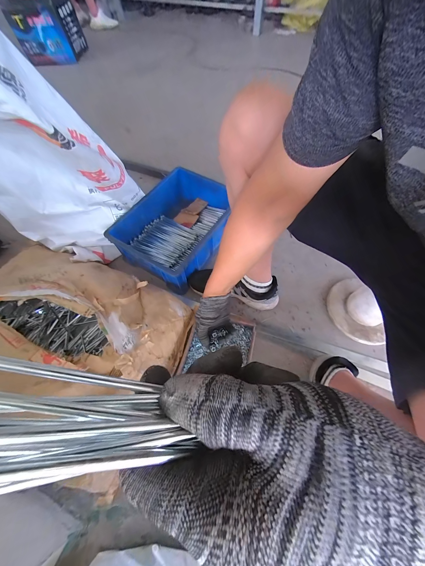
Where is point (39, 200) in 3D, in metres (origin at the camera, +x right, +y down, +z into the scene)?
(-0.493, -0.233, 0.609)

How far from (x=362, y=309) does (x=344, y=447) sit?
2.185ft

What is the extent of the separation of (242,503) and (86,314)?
1.803ft

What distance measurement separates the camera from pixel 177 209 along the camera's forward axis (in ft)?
2.93

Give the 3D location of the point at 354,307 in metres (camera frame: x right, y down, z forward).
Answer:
(0.425, 0.075, 0.643)

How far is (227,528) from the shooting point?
2.78 inches

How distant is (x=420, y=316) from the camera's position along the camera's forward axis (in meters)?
0.30

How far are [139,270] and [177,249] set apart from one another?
0.20 metres

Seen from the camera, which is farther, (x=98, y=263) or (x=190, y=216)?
(x=190, y=216)

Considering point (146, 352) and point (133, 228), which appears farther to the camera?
point (133, 228)

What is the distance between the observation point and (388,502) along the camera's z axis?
2.78 inches

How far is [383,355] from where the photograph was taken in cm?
62.6

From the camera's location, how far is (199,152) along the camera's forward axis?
55.94 inches

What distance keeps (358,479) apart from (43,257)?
900mm

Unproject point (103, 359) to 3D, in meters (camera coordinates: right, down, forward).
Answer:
(-0.264, 0.186, 0.520)

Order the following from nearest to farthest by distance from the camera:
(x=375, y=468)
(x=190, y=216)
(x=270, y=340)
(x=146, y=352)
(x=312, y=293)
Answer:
(x=375, y=468) < (x=146, y=352) < (x=270, y=340) < (x=312, y=293) < (x=190, y=216)

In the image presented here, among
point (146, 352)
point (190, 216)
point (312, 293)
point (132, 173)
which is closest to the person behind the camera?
point (146, 352)

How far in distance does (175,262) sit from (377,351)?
2.230 ft

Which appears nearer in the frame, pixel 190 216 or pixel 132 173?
pixel 190 216

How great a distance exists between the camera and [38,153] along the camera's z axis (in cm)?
53.6

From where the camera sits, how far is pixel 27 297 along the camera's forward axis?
57.5 cm

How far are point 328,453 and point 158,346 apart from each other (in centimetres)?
54.6

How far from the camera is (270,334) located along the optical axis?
2.164 feet
